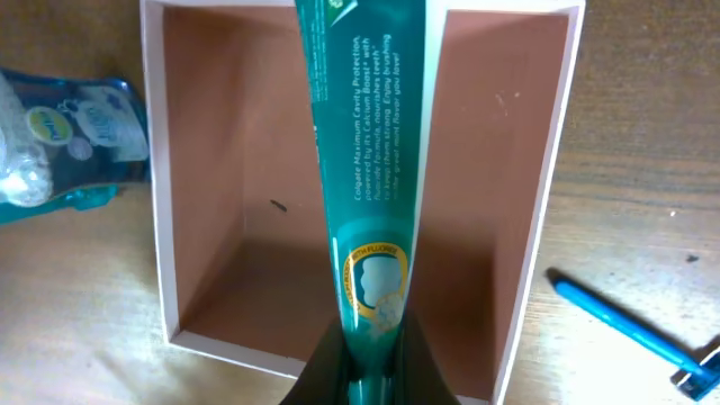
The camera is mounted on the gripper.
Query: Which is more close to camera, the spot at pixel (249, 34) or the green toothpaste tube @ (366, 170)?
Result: The green toothpaste tube @ (366, 170)
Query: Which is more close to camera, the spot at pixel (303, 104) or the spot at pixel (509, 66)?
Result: The spot at pixel (509, 66)
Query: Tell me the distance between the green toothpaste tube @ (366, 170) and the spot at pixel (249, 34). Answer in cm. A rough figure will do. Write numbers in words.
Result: Twenty-three centimetres
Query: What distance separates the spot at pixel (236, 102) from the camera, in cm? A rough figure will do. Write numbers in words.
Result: Twenty-six centimetres
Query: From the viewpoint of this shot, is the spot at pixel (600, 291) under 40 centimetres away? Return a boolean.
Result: True
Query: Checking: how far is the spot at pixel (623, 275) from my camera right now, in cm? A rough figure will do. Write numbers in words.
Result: Twenty-three centimetres
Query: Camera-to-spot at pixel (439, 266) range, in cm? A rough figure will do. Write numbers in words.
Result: Twenty-six centimetres
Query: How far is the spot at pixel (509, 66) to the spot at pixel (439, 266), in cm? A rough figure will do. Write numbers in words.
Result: Fourteen centimetres
